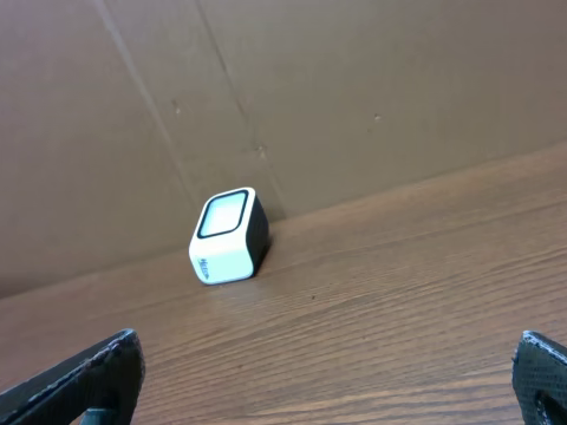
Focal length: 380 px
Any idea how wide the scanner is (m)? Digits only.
0.118
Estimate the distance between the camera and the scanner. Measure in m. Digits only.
0.519
